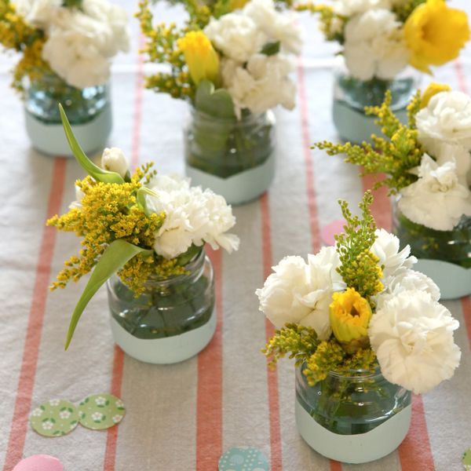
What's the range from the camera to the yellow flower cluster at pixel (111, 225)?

0.778 m

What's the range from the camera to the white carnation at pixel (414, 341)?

0.712 m

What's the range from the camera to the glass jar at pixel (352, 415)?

0.773 m

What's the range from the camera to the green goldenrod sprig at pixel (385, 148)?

0.850 m

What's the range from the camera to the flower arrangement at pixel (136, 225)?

0.784 m

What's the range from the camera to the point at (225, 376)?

0.859 m

